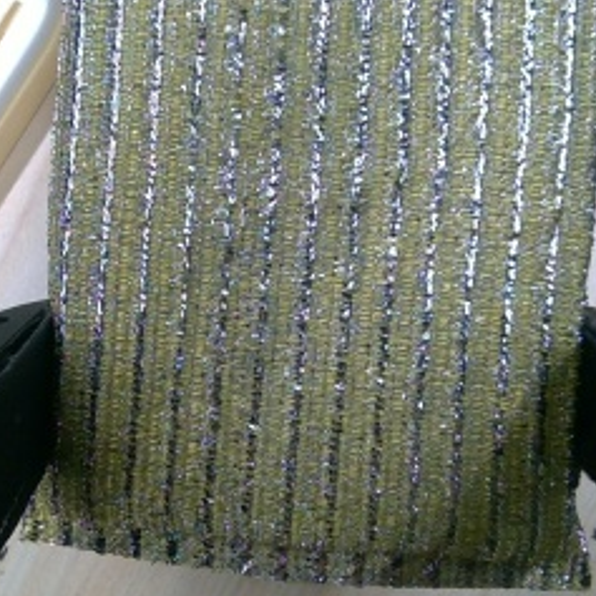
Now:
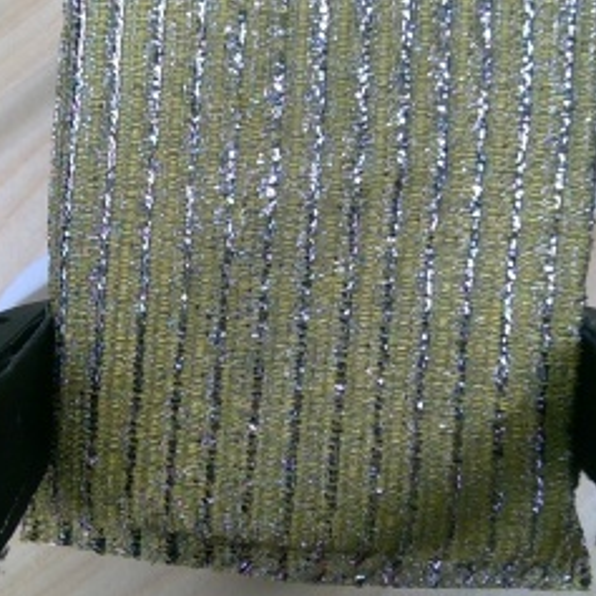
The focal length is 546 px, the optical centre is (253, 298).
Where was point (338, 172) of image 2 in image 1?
moved
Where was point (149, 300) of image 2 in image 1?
moved
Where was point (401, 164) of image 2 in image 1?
moved
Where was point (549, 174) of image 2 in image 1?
moved
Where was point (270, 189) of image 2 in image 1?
moved
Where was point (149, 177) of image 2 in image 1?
moved
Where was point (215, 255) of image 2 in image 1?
moved
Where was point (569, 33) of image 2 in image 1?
moved
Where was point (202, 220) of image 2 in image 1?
moved
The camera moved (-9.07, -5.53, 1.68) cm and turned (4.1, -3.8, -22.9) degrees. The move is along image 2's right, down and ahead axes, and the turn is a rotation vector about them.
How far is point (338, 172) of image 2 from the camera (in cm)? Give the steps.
Match in image 1: it moved, so can't triangulate
Estimated depth ~ 7.7 cm
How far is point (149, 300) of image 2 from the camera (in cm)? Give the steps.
Match in image 1: it moved, so can't triangulate
Estimated depth ~ 8.0 cm
